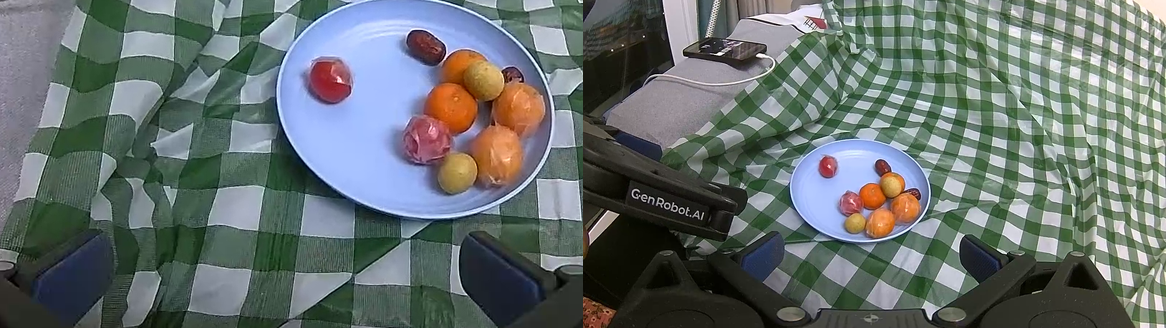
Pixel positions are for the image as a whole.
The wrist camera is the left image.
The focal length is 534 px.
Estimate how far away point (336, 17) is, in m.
0.414
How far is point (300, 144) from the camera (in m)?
0.347
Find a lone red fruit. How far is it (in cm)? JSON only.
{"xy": [332, 80], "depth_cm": 37.5}
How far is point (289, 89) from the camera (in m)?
0.378
